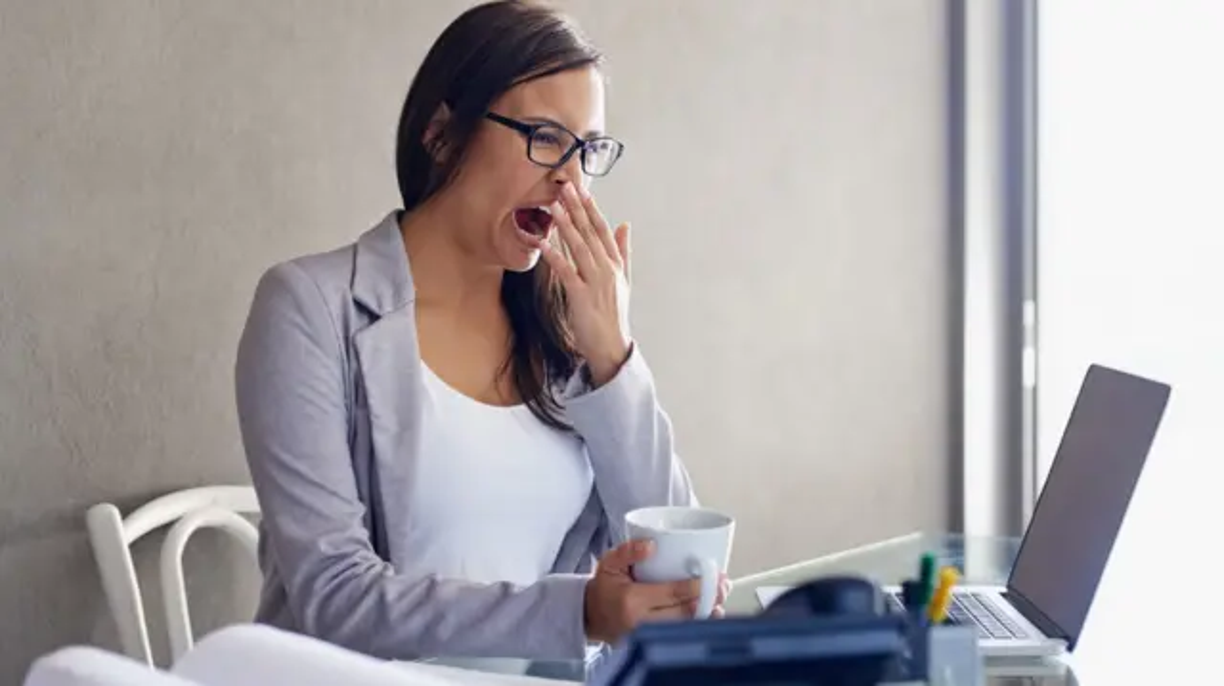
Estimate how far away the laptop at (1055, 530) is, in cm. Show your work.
Opposite edges: (1109, 367), (1000, 655)
Real span ≈ 28.9 cm
Span in pixels = √((1109 − 1000)² + (655 − 367)²) = 308 px
Focal length ≈ 1380 px
Depth = focal length × real span ÷ span in pixels = 1380 × 28.9 ÷ 308 = 129.5 cm
